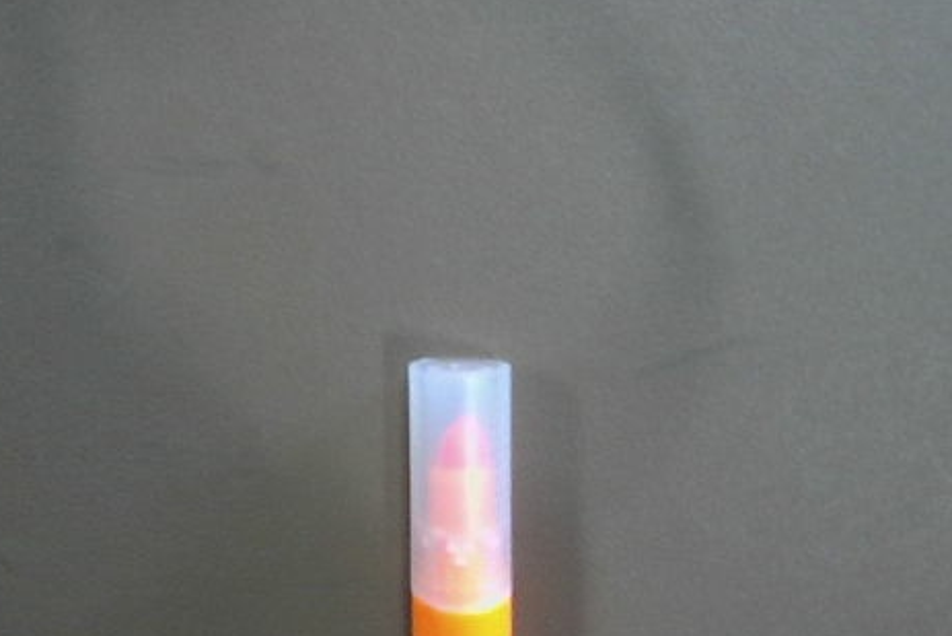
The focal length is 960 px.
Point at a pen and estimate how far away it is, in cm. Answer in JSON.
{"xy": [459, 394], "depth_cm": 14.8}
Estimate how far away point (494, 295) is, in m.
0.154
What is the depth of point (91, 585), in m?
0.161
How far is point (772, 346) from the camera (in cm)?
15.1
